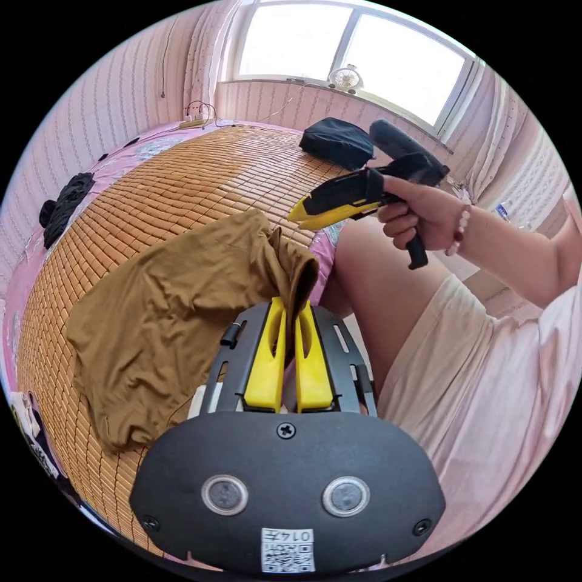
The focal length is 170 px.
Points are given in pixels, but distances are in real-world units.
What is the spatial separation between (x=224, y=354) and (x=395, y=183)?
0.631 ft

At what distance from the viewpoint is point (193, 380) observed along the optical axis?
0.178 metres

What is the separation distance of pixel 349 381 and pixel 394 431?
0.028m

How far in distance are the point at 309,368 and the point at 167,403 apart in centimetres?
21.2

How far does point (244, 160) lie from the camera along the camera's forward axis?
431mm

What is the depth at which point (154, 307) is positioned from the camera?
0.193 meters

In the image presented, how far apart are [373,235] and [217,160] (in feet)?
1.757

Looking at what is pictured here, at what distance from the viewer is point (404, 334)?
0.187 meters

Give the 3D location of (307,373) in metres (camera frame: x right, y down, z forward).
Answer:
(0.006, 0.034, 0.069)

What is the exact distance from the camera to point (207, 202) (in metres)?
0.314

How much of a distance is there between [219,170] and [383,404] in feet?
2.129

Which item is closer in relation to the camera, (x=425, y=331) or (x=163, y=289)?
(x=425, y=331)

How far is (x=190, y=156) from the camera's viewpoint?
1.389ft

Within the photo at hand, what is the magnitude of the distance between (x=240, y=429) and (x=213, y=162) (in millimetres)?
649

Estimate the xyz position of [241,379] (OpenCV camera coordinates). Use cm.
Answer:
(-2.2, 3.5, 6.4)

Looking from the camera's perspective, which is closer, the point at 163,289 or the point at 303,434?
the point at 303,434

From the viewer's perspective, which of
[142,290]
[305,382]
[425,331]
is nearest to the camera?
[305,382]

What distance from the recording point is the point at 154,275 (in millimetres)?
208

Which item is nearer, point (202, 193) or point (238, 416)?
point (238, 416)

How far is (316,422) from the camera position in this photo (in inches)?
1.83

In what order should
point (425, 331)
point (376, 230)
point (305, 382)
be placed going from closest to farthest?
point (305, 382)
point (425, 331)
point (376, 230)

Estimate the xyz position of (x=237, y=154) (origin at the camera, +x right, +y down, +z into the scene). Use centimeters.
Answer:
(-19.8, -48.8, 45.2)

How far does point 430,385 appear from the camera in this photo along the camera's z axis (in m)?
0.134
